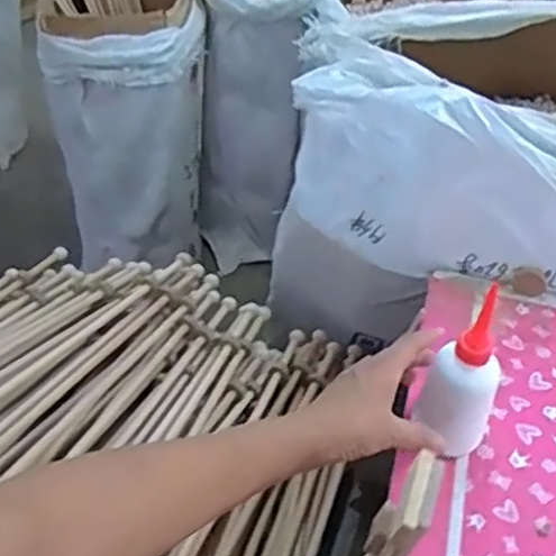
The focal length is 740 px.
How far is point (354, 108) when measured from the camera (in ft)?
2.698

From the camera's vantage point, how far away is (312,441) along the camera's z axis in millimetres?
500

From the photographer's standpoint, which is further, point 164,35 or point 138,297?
point 164,35

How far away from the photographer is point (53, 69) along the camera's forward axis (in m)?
1.342

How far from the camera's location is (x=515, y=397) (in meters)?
0.695

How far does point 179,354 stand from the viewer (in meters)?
0.882

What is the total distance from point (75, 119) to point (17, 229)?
0.549 metres

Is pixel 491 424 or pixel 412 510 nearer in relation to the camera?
pixel 412 510

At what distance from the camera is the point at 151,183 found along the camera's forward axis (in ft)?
4.895

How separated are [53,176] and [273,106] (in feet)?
2.274

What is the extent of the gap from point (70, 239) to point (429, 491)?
59.60 inches

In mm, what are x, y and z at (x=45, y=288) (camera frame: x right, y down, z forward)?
(-307, 13, 994)

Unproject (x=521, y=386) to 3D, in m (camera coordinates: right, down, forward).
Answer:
(0.235, 0.105, 0.708)

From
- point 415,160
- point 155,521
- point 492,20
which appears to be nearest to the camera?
point 155,521

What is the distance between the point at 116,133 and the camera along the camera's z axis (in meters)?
1.415

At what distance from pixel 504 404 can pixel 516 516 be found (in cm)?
11.2

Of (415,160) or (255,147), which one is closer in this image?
(415,160)

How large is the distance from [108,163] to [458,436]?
3.397 ft

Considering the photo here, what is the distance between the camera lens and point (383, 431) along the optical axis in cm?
55.1

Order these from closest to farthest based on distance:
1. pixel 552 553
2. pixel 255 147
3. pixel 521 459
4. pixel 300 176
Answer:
pixel 552 553 → pixel 521 459 → pixel 300 176 → pixel 255 147

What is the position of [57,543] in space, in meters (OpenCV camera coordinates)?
(-0.113, 0.136, 0.394)

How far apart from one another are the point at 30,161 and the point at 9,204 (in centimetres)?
14.8

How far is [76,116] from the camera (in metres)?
1.405
